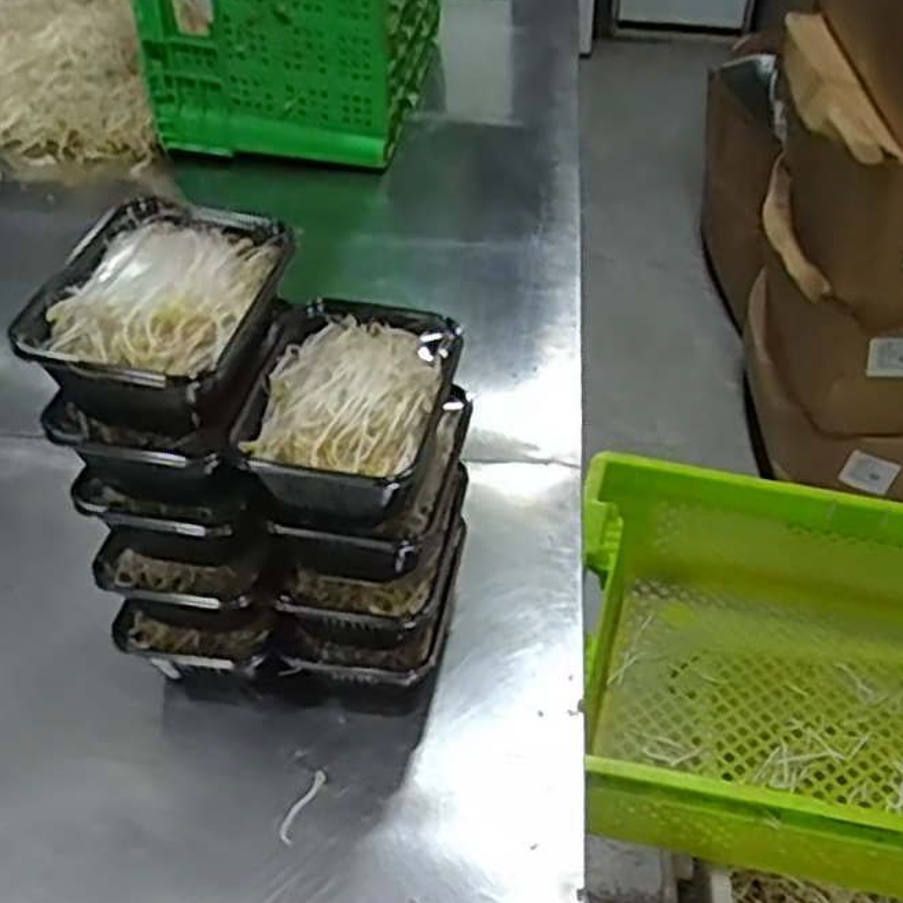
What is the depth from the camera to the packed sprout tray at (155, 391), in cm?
61.7
